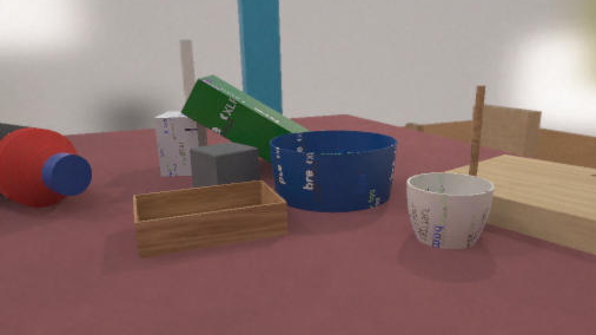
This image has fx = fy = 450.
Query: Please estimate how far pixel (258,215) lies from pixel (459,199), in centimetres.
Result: approx. 11.8 cm
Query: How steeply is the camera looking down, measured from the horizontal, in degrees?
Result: approx. 14 deg
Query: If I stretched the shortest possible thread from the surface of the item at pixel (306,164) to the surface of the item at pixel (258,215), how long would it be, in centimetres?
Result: approx. 1.5 cm
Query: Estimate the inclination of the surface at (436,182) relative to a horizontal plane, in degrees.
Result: approx. 87 deg
